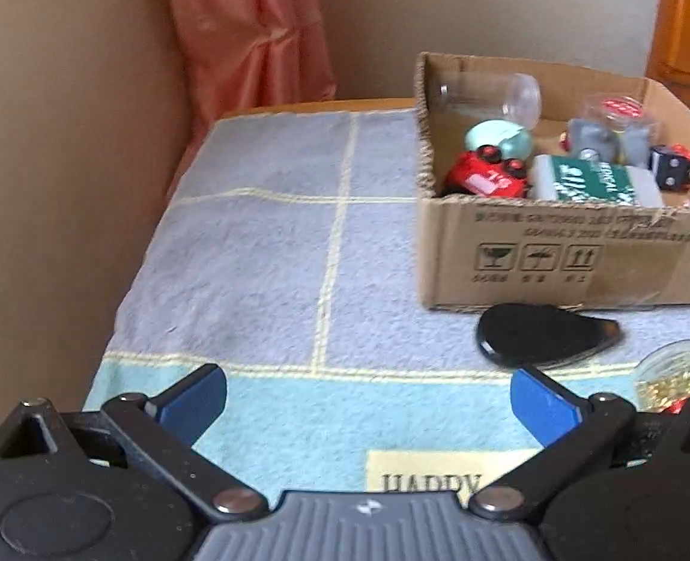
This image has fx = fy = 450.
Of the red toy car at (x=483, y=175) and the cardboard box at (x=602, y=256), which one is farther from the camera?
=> The red toy car
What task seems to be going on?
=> The open gripper seems to be getting ready to pick up or sort small items around the box.
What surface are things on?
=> A cloth-covered table
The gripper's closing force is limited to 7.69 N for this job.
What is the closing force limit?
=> The closing force limit is 7.69 N.
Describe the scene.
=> An open cardboard box holding small items, including a red toy car and a green-and-white packet, sits on a blue and grey cloth with pale yellow lines. A glossy black object lies in front of the box, and part of a clear container shows at the right edge. A gripper with blue pads is open at the bottom, and a pink curtain hangs behind.
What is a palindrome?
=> A palindrome is a word or phrase that reads the same forwards and backwards.
